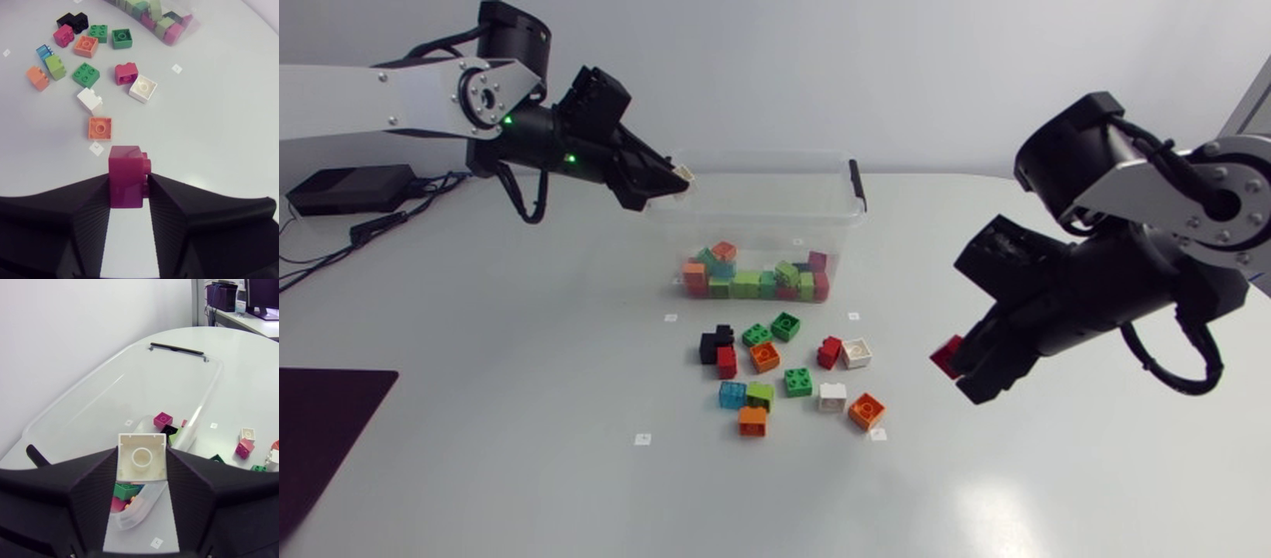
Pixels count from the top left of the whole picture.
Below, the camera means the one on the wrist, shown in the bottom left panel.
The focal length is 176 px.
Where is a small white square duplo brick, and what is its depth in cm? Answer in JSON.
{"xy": [142, 456], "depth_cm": 11.3}
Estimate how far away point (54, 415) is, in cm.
23.4
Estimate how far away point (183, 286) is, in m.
1.073
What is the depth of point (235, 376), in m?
0.510
